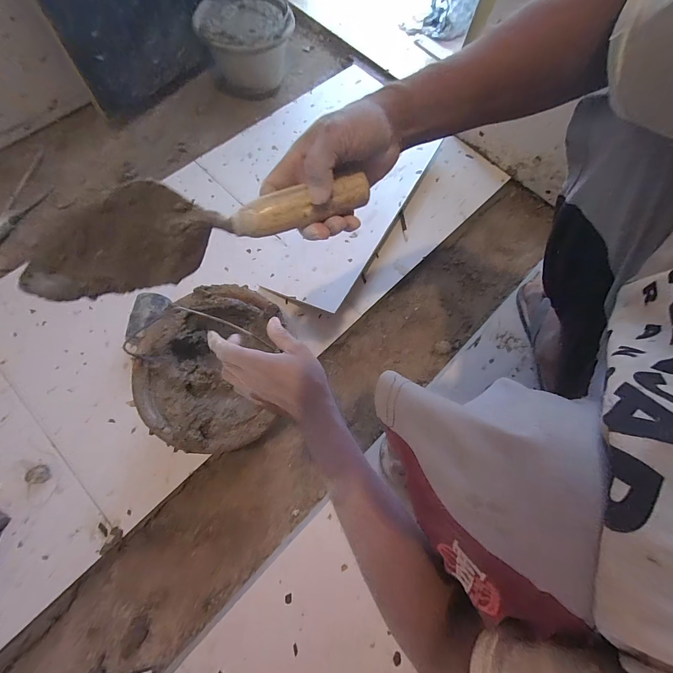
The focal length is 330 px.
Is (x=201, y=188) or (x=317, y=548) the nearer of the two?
(x=317, y=548)

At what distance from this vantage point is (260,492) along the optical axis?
63.1 centimetres

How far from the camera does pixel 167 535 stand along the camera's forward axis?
0.593m

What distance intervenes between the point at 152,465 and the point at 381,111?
659 mm

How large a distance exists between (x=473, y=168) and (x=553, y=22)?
0.674 m

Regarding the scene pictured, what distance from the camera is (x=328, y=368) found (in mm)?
716

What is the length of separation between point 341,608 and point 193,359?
0.453 meters

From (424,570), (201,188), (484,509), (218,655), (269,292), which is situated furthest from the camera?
(201,188)

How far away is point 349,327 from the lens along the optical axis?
735 millimetres

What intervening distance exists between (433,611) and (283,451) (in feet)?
1.363

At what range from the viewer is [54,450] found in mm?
595

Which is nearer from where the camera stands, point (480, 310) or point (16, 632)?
point (16, 632)

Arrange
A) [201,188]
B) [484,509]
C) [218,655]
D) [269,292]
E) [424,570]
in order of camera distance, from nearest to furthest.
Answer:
[484,509] → [424,570] → [218,655] → [269,292] → [201,188]

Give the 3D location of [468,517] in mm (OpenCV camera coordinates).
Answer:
(70, 95, 174)

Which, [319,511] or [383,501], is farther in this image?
[319,511]

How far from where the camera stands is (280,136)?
2.996ft

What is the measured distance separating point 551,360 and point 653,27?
46.1 cm

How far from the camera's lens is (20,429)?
60.0 centimetres

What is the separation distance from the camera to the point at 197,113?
0.945m

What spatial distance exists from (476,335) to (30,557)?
0.884 m

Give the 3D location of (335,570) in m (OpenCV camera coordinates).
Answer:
(-0.001, 0.374, 0.527)

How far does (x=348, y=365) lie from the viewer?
73.1 cm

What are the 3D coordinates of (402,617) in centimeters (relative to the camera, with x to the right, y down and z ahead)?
(5.8, 24.7, 29.1)
